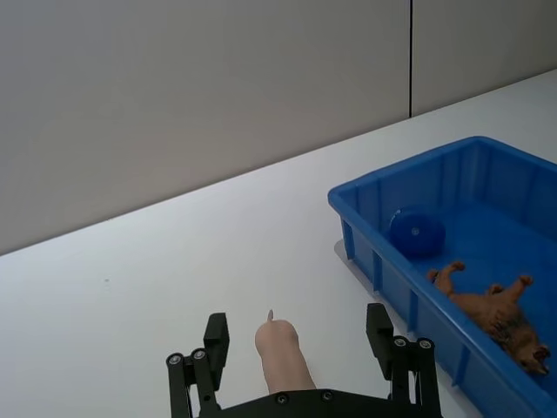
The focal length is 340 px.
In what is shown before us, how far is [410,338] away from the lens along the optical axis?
258 millimetres

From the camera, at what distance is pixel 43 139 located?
0.407 m

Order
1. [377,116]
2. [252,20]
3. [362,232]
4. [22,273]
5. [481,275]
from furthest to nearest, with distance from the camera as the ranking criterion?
[377,116]
[252,20]
[22,273]
[481,275]
[362,232]

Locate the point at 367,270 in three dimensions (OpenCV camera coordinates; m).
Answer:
(0.078, 0.059, 0.303)

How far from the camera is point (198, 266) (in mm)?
345

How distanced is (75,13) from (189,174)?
8.85 inches

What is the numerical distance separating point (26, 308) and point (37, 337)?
0.043 meters

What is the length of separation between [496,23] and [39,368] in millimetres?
753

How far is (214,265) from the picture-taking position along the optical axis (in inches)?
13.58

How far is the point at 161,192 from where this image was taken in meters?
0.486

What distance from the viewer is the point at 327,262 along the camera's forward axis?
334 mm

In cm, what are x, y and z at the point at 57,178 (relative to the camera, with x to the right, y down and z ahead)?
(-28.1, -3.3, 43.1)

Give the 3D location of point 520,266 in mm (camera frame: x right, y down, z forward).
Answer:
(203, 52, 286)

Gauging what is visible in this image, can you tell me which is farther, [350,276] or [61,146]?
[61,146]

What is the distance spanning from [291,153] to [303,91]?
0.095 metres

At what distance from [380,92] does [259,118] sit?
203 mm

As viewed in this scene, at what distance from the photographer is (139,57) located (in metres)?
0.407

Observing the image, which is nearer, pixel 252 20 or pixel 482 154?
pixel 482 154

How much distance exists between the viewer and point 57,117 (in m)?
0.402

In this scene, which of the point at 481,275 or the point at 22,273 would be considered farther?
the point at 22,273

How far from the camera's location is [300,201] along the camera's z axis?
1.364 ft

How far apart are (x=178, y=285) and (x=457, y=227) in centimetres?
27.7

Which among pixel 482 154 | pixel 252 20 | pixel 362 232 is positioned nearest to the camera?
pixel 362 232
